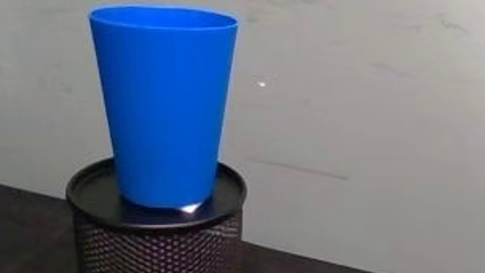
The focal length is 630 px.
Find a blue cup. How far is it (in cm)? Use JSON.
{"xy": [163, 55], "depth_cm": 24.5}
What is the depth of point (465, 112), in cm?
64.1
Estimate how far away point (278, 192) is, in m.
0.751
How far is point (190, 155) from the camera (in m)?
0.272
